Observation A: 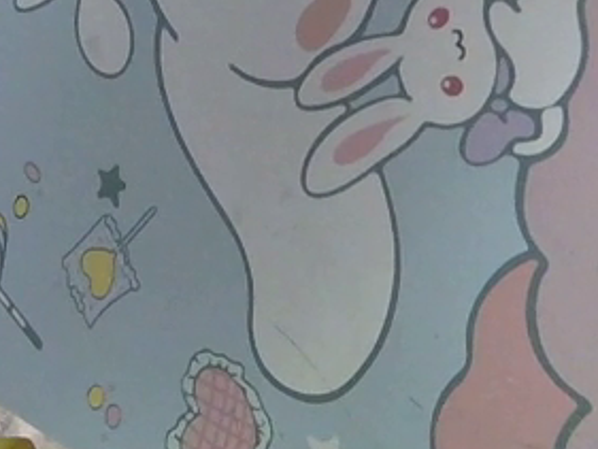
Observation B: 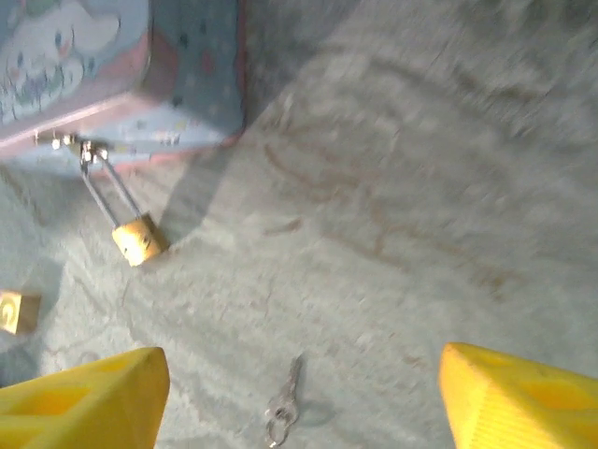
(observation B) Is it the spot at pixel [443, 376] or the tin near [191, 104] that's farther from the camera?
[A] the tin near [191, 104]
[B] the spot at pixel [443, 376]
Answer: A
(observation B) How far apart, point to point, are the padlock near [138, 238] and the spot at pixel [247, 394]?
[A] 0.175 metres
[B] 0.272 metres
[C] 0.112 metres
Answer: C
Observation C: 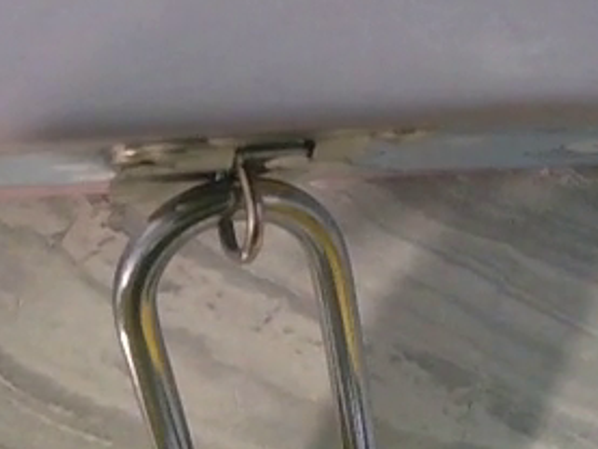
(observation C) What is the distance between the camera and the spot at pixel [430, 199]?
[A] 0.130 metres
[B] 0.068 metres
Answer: A
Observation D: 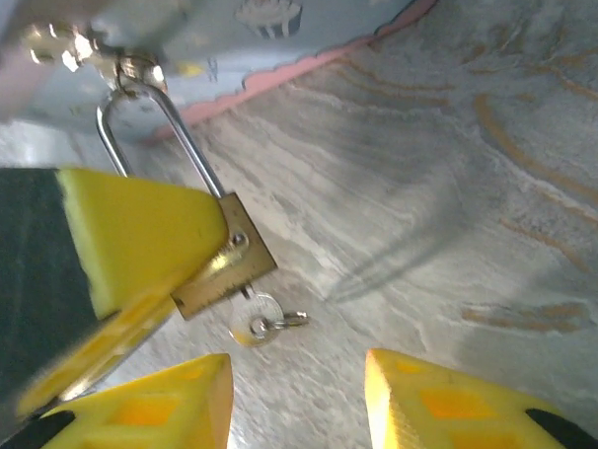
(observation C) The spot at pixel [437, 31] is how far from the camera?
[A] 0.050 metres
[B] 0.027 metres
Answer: A
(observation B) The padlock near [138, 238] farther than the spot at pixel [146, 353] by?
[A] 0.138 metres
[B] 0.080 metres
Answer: A
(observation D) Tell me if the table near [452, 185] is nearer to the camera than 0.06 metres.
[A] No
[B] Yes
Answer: A
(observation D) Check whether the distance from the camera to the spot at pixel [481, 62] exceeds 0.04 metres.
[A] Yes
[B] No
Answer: A
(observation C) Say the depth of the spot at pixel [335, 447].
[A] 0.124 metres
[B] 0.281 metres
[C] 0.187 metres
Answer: A
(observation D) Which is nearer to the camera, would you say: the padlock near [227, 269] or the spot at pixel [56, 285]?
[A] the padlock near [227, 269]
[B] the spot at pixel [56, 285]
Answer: B
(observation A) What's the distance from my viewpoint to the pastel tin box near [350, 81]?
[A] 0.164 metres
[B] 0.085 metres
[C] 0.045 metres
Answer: B
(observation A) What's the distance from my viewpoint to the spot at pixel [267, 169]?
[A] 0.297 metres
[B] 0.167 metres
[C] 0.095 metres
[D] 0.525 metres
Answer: C
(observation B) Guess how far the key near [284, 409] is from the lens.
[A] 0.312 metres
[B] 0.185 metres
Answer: B
